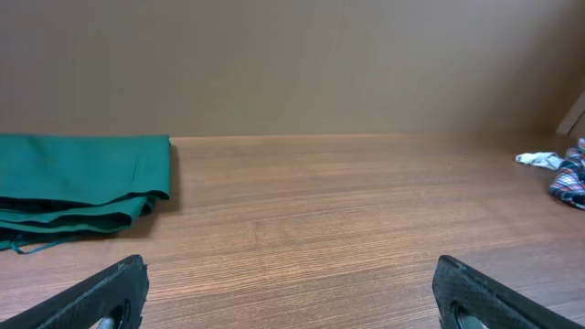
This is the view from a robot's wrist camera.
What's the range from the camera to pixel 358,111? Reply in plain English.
The z-distance from the camera to pixel 358,111 is 674 mm.
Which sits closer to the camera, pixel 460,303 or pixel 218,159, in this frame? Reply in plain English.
Between pixel 218,159 and pixel 460,303, the nearer to the camera turns out to be pixel 460,303.
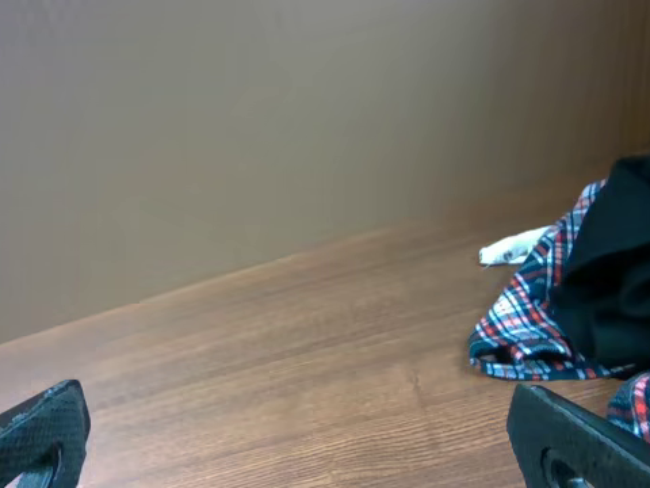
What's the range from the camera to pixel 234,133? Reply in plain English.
The z-distance from the camera to pixel 234,133 is 557 mm.
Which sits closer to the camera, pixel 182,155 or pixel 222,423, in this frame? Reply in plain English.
Between pixel 222,423 and pixel 182,155, the nearer to the camera turns out to be pixel 222,423.
